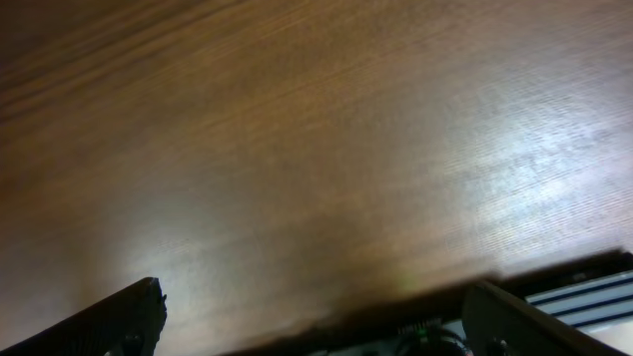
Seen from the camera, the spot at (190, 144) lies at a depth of 10.9 in.
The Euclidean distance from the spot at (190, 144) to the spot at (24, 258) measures 9.4 in.
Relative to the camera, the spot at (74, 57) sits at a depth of 10.0 in.
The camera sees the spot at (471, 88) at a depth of 9.7 in.
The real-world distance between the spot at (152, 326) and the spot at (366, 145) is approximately 8.3 in.
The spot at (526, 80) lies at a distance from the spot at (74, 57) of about 13.9 in.
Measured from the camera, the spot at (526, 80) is 9.5 in away.
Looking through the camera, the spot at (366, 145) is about 10.6 in away.
